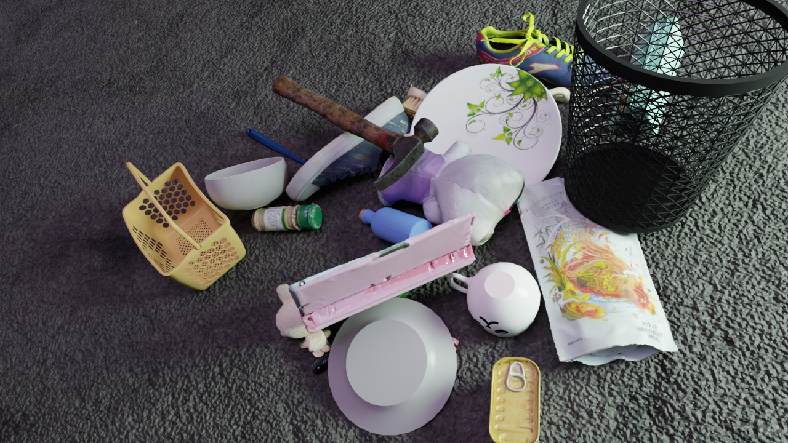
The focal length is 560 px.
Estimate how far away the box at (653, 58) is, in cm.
84.6
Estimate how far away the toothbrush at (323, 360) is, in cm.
77.5
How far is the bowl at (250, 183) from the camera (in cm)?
91.7
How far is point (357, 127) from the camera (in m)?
0.85
